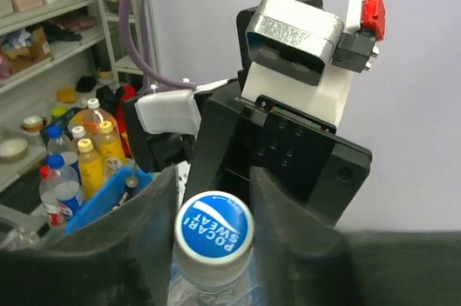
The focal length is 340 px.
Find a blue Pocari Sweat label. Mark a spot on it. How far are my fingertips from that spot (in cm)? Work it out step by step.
Where the fingertips would meet: pixel (216, 174), depth: about 14.9 cm
Blue Pocari Sweat label: pixel (214, 227), depth: about 12.2 cm
Ahead = object depth - fingertip depth = 12.2 - 14.9 = -2.7 cm
Right of the fingertips: about 0.0 cm
Down from the fingertips: about 1.6 cm
Distance = sqrt(ahead^2 + right^2 + down^2) = sqrt((-2.7)^2 + 0.0^2 + 1.6^2) = 3.1 cm
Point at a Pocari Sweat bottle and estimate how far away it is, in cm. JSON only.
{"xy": [216, 292], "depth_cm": 13.1}
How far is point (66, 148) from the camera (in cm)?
77.7
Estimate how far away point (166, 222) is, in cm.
11.6
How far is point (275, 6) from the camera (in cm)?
15.9
